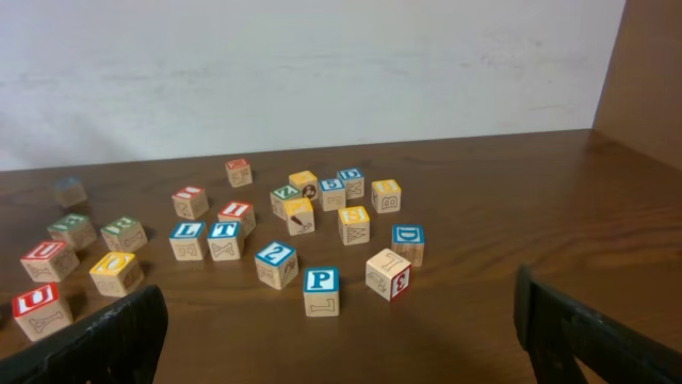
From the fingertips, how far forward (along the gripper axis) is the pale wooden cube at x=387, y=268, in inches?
approximately 7.1 in
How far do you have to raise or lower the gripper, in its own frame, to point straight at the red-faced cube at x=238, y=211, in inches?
4.6 in down
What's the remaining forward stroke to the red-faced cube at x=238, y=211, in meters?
approximately 0.279 m
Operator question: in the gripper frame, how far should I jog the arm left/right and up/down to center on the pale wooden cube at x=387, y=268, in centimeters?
4.3 cm to the right and 12.0 cm down
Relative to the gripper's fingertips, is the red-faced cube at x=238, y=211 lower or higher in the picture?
higher
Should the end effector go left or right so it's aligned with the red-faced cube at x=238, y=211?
left
